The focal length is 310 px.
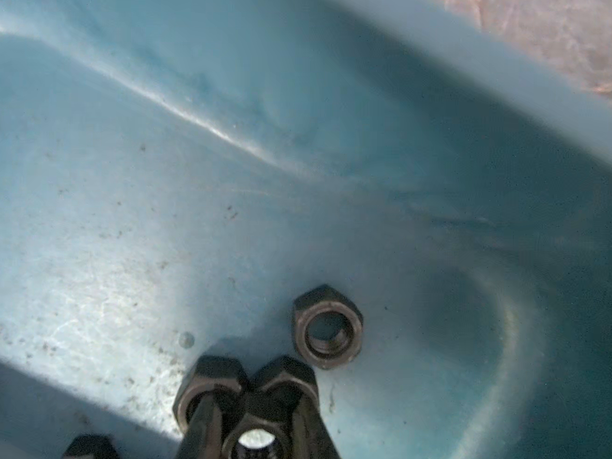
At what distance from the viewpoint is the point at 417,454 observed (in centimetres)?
11.7

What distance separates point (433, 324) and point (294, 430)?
0.058 metres

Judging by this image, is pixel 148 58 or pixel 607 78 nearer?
pixel 148 58

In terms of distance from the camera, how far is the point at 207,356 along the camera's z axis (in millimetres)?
100

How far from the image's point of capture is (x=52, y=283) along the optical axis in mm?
88

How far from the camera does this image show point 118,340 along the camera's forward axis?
94 millimetres

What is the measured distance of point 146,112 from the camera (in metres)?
0.088

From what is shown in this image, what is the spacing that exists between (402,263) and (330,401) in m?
0.050

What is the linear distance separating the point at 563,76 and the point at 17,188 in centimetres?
17.1

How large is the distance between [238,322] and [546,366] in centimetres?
9.8

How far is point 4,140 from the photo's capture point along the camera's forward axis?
0.080 meters

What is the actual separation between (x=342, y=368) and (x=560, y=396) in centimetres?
6.3

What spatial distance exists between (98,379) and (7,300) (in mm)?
39

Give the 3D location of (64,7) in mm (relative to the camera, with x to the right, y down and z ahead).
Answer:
(-71, -61, 83)

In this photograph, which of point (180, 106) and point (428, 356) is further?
point (428, 356)

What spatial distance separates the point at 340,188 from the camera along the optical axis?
0.103 meters

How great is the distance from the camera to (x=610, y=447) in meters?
0.095

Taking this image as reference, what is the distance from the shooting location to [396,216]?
4.22 inches

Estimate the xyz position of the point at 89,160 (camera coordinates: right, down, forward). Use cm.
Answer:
(-6.6, -2.0, 8.6)

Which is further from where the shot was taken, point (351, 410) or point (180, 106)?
point (351, 410)

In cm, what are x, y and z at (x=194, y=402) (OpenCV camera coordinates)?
(-3.5, 5.0, 9.0)
